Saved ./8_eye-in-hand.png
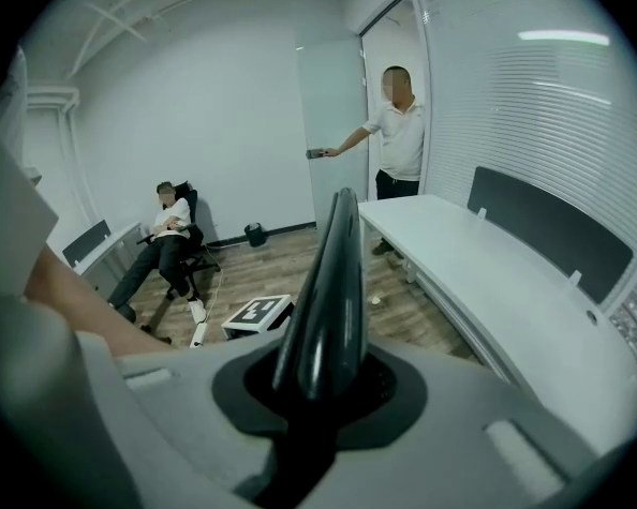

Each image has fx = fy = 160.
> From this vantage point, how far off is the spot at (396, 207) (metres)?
0.75 meters
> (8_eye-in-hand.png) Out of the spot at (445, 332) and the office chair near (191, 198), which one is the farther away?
The office chair near (191, 198)
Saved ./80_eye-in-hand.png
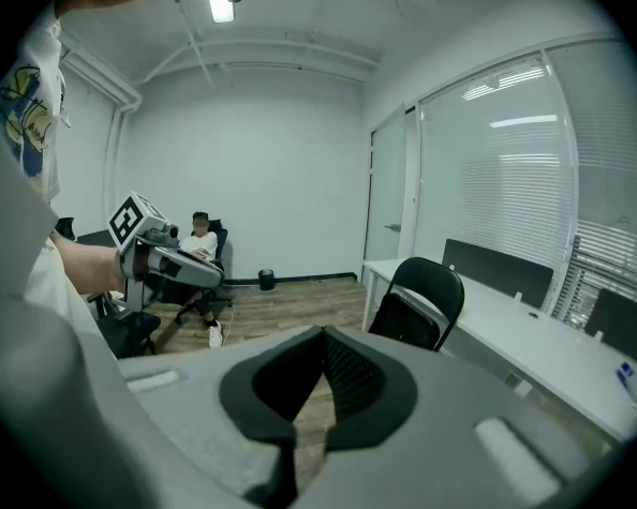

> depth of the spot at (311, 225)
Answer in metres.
2.27 meters
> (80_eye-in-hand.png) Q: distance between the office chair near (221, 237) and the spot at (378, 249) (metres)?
1.95 meters
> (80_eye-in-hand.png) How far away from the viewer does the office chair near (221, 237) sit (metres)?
1.79 meters
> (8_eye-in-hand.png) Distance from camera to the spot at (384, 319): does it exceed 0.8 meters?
Yep
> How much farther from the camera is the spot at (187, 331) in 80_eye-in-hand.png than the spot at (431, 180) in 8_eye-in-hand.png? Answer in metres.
0.41 meters
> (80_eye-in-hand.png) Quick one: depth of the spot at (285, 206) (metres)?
2.12 meters
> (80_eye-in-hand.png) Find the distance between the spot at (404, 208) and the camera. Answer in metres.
1.42 meters
